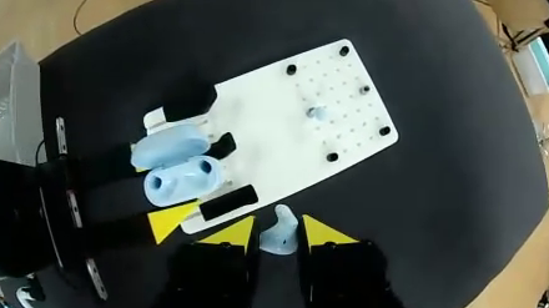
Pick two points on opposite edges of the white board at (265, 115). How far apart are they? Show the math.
Physical span ≈ 15.8 cm
Endpoints: (249, 72), (294, 192)
Apparent span = √((294 − 249)² + (192 − 72)²) = 128 px
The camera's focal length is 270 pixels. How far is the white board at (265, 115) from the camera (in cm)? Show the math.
Distance = focal length × physical span ÷ apparent span = 270 × 15.8 ÷ 128 = 33.3 cm
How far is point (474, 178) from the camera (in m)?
0.339
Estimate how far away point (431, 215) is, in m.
0.319
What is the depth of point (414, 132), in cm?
34.2
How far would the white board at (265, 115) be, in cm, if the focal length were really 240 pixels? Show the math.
Distance = focal length × physical span ÷ apparent span = 240 × 15.8 ÷ 128 = 29.6 cm
